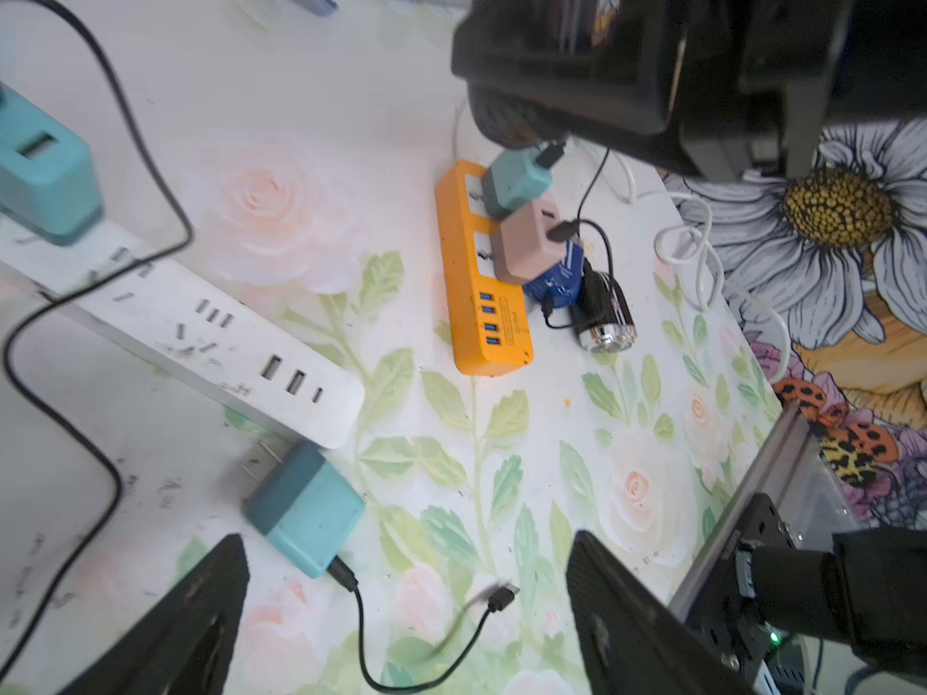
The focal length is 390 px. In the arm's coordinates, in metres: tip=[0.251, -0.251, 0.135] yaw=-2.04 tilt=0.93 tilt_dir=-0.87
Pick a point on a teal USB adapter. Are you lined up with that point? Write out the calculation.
Teal USB adapter: at (309, 511)
Spot straight below the gripper: (308, 526)
Gap right in the picture ≈ 0.000 m
Gap up in the picture ≈ 0.006 m
Picture right, in the arm's axes = (cos(yaw), sin(yaw)) = (cos(-2.04), sin(-2.04)) = (-0.452, -0.892)
Picture up, in the arm's axes = (-sin(yaw), cos(yaw)) = (0.892, -0.452)
Move = gap right × picture right + gap up × picture up = 0.000 × (-0.452, -0.892) + 0.006 × (0.892, -0.452) = (0.005, -0.003) m
Target = tip + move = (0.251, -0.251) + (0.005, -0.003) = (0.256, -0.254) m
Length of the move = √(0.005² + (-0.003)²) = 0.006 m
Lined up (within 0.02 m)? 0.006 < 0.02, so yes
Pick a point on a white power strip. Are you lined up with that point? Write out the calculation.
White power strip: at (204, 337)
Spot straight below the gripper: (308, 526)
Gap right in the picture ≈ -0.056 m
Gap up in the picture ≈ 0.080 m
Picture right, in the arm's axes = (cos(yaw), sin(yaw)) = (cos(-2.04), sin(-2.04)) = (-0.452, -0.892)
Picture up, in the arm's axes = (-sin(yaw), cos(yaw)) = (0.892, -0.452)
Move = gap right × picture right + gap up × picture up = -0.056 × (-0.452, -0.892) + 0.080 × (0.892, -0.452) = (0.097, 0.014) m
Target = tip + move = (0.251, -0.251) + (0.097, 0.014) = (0.348, -0.237) m
Length of the move = √(0.097² + 0.014²) = 0.098 m
Lined up (within 0.02 m)? 0.098 ≥ 0.02, so no
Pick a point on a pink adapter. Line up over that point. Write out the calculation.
Pink adapter: at (529, 253)
Spot straight below the gripper: (308, 526)
Gap right in the picture ≈ 0.130 m
Gap up in the picture ≈ 0.157 m
Picture right, in the arm's axes = (cos(yaw), sin(yaw)) = (cos(-2.04), sin(-2.04)) = (-0.452, -0.892)
Picture up, in the arm's axes = (-sin(yaw), cos(yaw)) = (0.892, -0.452)
Move = gap right × picture right + gap up × picture up = 0.130 × (-0.452, -0.892) + 0.157 × (0.892, -0.452) = (0.081, -0.187) m
Target = tip + move = (0.251, -0.251) + (0.081, -0.187) = (0.332, -0.438) m
Length of the move = √(0.081² + (-0.187)²) = 0.204 m
Lined up to begin with (within 0.02 m)? 0.204 ≥ 0.02, so no
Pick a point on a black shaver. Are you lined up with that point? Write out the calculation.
Black shaver: at (604, 319)
Spot straight below the gripper: (308, 526)
Gap right in the picture ≈ 0.251 m
Gap up in the picture ≈ 0.147 m
Picture right, in the arm's axes = (cos(yaw), sin(yaw)) = (cos(-2.04), sin(-2.04)) = (-0.452, -0.892)
Picture up, in the arm's axes = (-sin(yaw), cos(yaw)) = (0.892, -0.452)
Move = gap right × picture right + gap up × picture up = 0.251 × (-0.452, -0.892) + 0.147 × (0.892, -0.452) = (0.018, -0.290) m
Target = tip + move = (0.251, -0.251) + (0.018, -0.290) = (0.269, -0.541) m
Length of the move = √(0.018² + (-0.290)²) = 0.291 m
Lined up (within 0.02 m)? 0.291 ≥ 0.02, so no
